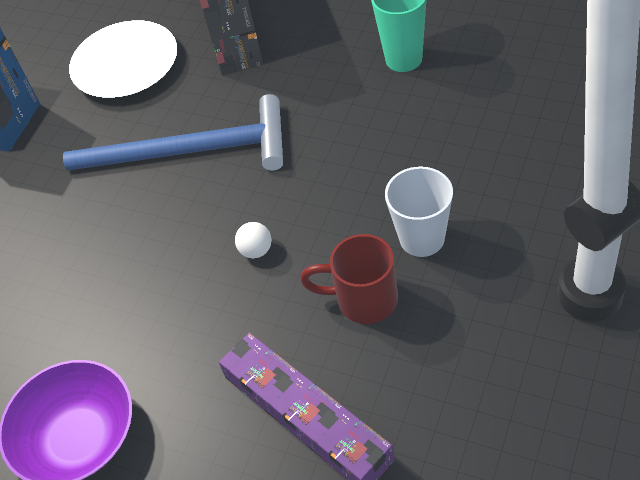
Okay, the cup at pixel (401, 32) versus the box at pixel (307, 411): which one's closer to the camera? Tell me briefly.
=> The box is nearer.
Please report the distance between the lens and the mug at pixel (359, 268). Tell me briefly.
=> That's 1071 millimetres.
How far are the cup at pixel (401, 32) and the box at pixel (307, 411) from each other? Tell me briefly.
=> ~521 millimetres
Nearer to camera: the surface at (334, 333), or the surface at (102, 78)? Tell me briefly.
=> The closer one is the surface at (334, 333).
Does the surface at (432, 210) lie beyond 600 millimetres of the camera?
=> Yes.
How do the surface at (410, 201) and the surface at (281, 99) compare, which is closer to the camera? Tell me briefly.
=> That would be the surface at (410, 201).
